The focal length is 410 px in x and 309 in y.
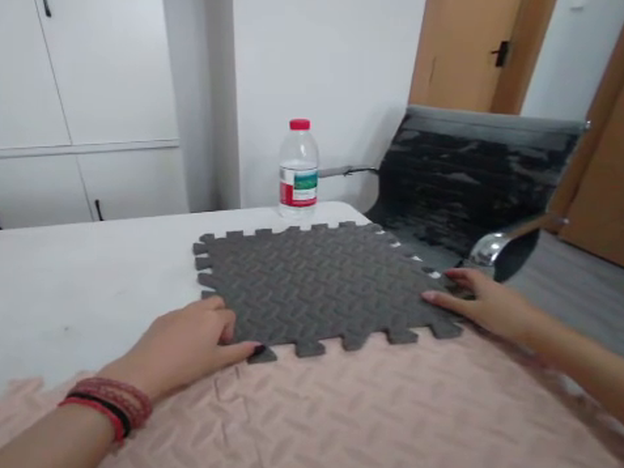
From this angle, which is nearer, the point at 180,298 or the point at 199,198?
the point at 180,298

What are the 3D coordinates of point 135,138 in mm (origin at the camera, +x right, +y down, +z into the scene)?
(-598, -421, 1257)

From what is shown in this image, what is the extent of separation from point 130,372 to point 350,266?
0.337 metres

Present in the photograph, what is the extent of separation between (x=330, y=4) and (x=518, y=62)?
109.24 inches

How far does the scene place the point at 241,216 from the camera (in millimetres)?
729

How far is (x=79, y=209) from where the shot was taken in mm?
1430

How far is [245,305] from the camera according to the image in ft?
1.594

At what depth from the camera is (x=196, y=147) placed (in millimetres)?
2032

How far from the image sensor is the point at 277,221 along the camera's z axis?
715mm

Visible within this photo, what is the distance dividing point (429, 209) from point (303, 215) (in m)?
0.666

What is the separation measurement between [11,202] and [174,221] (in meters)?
1.093

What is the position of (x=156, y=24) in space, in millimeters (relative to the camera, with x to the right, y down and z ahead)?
(-452, -820, 1039)

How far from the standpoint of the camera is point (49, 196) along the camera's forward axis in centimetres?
136.7

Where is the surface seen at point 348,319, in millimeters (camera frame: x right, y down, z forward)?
(33, 117, 474)

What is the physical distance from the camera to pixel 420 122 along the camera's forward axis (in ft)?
4.029

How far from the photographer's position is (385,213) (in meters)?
1.418

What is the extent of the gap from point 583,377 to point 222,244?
43.0 centimetres

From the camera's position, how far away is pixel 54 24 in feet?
3.106

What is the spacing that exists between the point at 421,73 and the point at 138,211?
1231 millimetres
